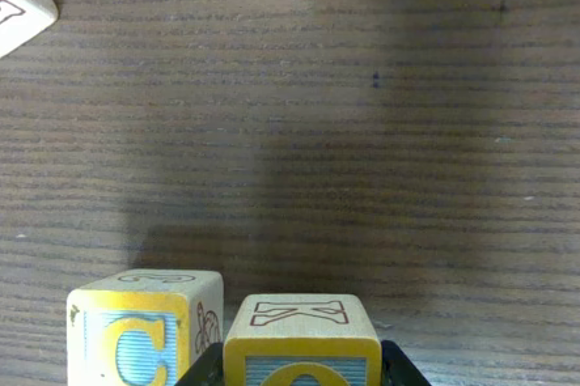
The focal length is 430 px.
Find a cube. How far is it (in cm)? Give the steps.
Pixel: (304, 344)
Edge pixels: (224, 374), (380, 374)
Size in pixels = 380 - 224 = 156 px
Actual size ~ 2.8 cm
Depth = focal length * actual size / size in pixels = 430 * 2.8 / 156 = 7.7 cm
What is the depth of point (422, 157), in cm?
11.9
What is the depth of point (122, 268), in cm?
12.9
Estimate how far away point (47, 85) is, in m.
0.128
